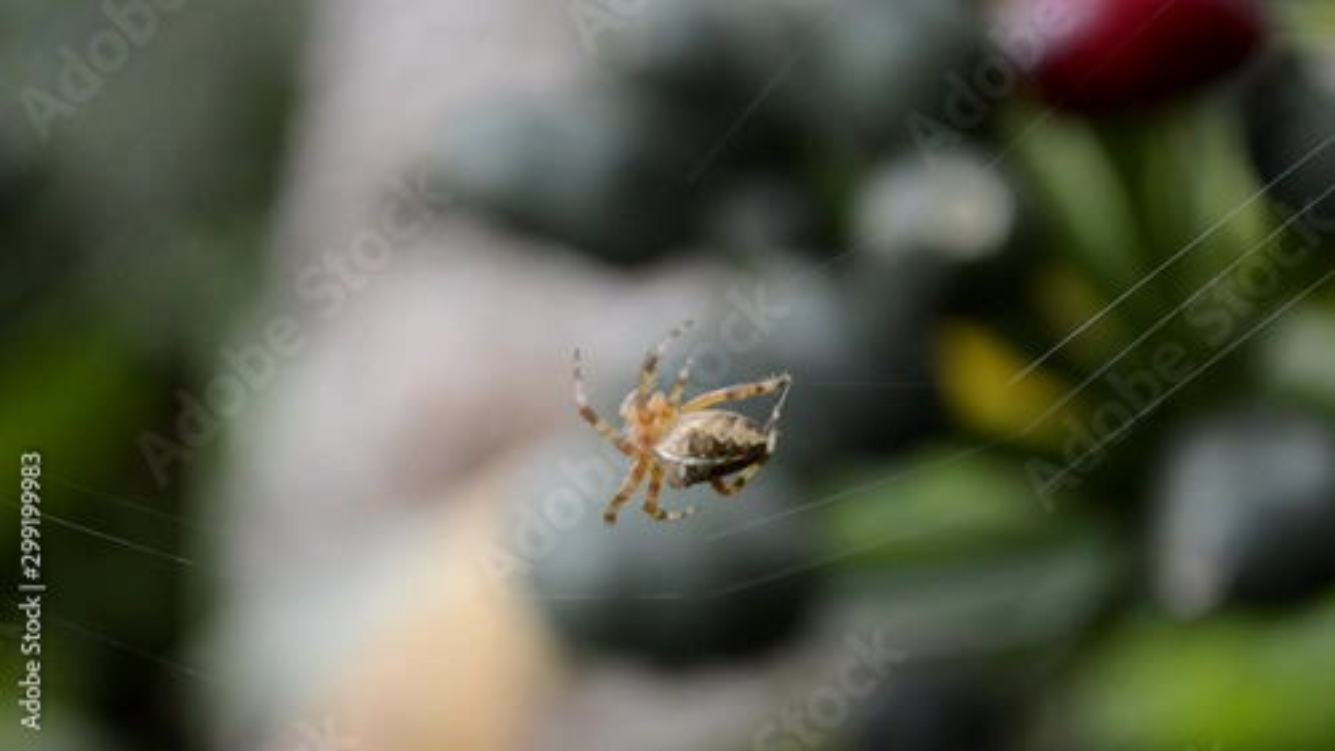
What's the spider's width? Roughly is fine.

15 millimeters

